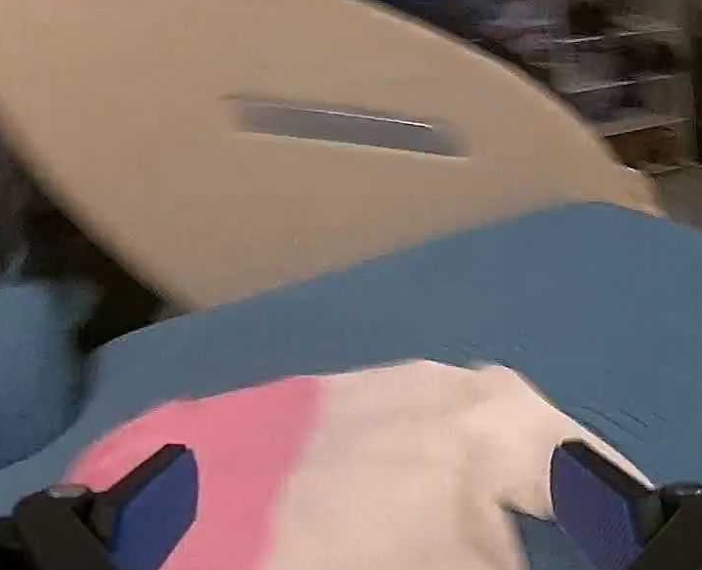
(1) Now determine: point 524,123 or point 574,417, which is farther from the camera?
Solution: point 524,123
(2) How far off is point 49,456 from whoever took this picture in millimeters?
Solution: 727
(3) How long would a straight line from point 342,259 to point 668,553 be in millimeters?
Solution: 1092
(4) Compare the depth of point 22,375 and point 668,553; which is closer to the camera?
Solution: point 668,553
